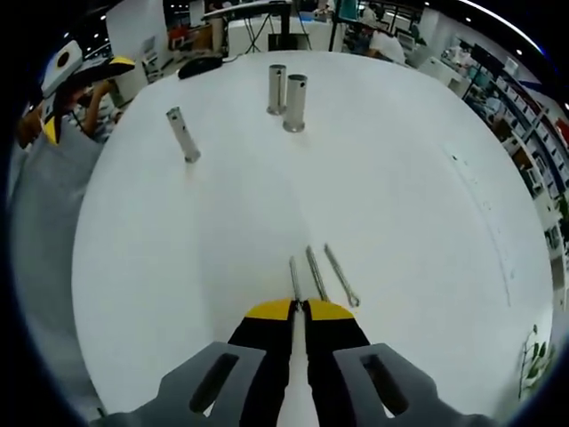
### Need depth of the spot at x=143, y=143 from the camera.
Close to 19.0 centimeters.

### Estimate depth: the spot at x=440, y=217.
Its depth is about 15.9 centimeters.

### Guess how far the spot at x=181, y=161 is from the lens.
About 17.3 centimeters from the camera.

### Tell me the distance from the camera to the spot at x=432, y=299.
About 12.2 centimeters from the camera.

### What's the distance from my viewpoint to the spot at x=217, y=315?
Depth: 11.4 centimeters.

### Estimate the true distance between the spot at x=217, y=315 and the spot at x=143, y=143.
roughly 24.9 centimeters

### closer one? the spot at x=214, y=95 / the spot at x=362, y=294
The spot at x=362, y=294.

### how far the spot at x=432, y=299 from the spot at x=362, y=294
Looks like 7.4 centimeters.

